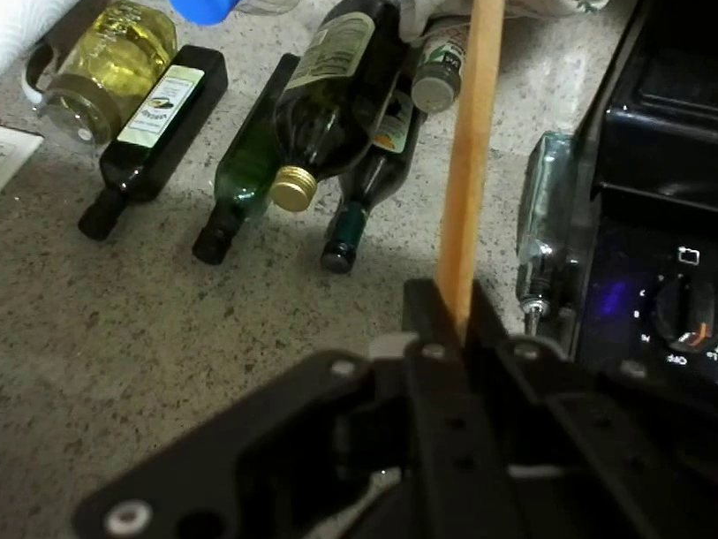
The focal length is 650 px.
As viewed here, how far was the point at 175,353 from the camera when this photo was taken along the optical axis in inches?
22.91

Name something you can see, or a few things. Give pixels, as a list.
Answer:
- spatula [473,127]

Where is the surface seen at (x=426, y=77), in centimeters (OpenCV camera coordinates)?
(6.0, -17.4, 58.8)

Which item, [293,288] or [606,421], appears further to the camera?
[293,288]

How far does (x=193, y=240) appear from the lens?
65.4 centimetres

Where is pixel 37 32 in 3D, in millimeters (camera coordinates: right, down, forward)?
(-270, -199, 525)

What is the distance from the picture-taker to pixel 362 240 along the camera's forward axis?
66.7 centimetres

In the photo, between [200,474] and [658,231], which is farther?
[658,231]

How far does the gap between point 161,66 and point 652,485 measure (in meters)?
0.738

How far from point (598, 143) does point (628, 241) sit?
131 mm

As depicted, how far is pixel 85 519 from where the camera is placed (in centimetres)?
8.2

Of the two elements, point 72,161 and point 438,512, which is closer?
point 438,512

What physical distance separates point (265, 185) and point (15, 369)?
279mm

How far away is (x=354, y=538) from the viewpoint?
86 mm

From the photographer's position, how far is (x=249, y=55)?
744mm

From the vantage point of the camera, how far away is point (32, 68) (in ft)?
2.257

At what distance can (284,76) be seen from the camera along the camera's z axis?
0.685 m

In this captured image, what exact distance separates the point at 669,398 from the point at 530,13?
50.4 cm
